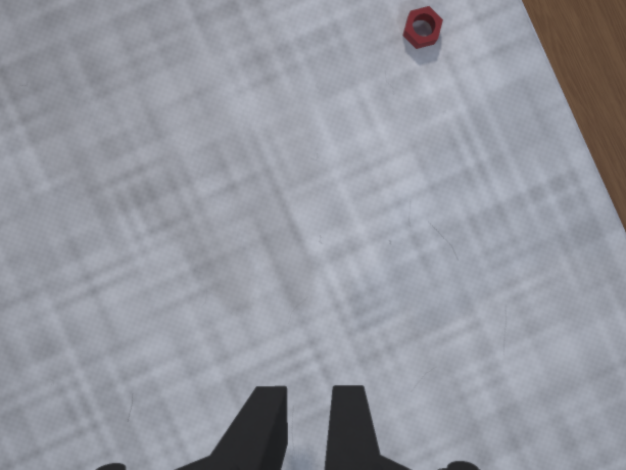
Moving straight along its axis, the tool tip reaches the level of the spot at (279,137) after 30 millimeters.
Centering the tool tip on the nut calls for a sideways translation of 31 millimeters to the right.
The separation between the fingertips and the spot at (427,115) measures 85 millimeters.
The range from the camera to the nut is 137 millimeters.
Centering the claw on the spot at (265,103) means moving it 16 millimeters to the left and 75 millimeters up.
Relative to where the gripper currently aims, the spot at (279,137) lies 11 millimeters to the left and 66 millimeters up.
In the eye-in-hand camera, the up/down gap between the gripper's aim and the nut is 99 millimeters up.
